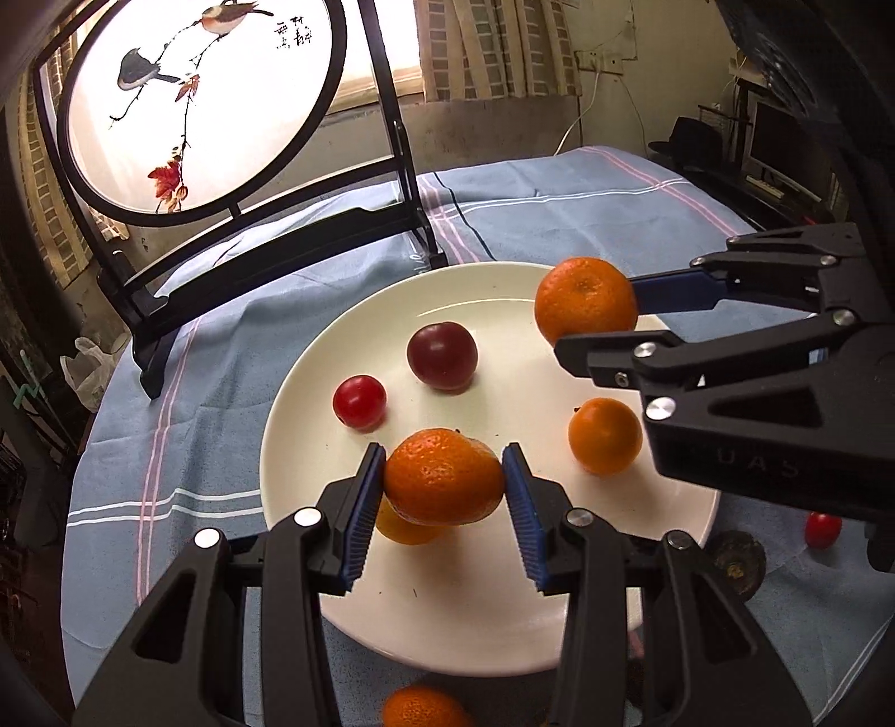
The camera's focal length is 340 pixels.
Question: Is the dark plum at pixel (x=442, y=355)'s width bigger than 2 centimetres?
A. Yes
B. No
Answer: A

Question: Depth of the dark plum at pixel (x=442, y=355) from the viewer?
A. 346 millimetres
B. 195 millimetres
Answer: B

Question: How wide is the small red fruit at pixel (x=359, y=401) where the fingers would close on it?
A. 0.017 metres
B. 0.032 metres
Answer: B

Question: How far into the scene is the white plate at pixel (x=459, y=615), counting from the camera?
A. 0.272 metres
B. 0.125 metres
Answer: B

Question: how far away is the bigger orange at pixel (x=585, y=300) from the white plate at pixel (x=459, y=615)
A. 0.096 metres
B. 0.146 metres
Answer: B

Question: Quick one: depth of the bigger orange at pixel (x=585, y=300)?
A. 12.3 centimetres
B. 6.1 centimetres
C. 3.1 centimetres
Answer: A

